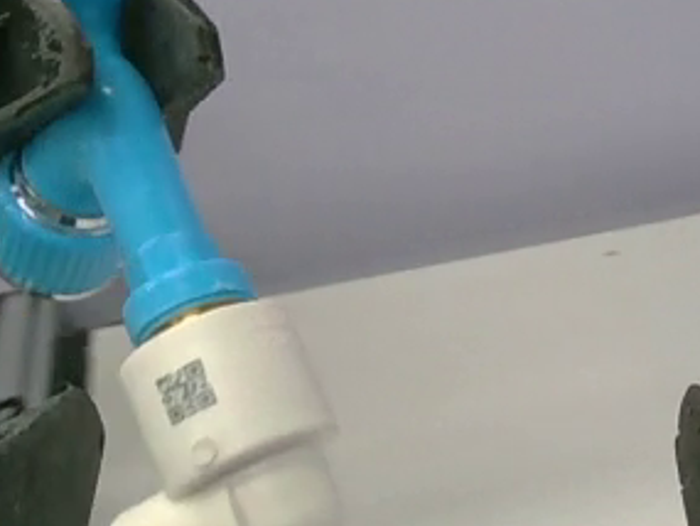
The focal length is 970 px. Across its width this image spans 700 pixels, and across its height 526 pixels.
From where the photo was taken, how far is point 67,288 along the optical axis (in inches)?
9.68

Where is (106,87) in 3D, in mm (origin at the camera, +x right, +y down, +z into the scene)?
(-53, -38, 214)

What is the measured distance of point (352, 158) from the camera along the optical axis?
80.6 centimetres

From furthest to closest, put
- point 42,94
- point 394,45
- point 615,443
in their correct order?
point 394,45, point 615,443, point 42,94

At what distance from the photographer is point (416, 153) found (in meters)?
0.81

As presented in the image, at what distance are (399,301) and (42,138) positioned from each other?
538 mm

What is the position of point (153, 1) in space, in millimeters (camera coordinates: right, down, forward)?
(-44, -59, 221)

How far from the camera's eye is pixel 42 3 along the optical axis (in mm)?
203

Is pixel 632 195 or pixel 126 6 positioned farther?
pixel 632 195

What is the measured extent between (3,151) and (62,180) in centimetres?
1.9

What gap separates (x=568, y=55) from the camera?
79.3cm

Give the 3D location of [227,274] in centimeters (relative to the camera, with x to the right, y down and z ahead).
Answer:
(-2.5, 0.2, 19.7)

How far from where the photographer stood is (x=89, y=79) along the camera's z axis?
19.7 centimetres

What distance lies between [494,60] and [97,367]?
0.39 m

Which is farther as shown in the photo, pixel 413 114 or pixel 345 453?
pixel 413 114

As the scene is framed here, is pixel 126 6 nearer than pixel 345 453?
Yes

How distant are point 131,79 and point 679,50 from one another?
2.267 feet

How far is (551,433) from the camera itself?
0.60 meters

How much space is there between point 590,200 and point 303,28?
308 millimetres

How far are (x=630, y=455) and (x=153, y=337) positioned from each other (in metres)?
0.46

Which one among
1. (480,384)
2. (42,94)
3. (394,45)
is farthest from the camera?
(394,45)

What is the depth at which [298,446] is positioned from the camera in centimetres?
17.9

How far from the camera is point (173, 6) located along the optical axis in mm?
217
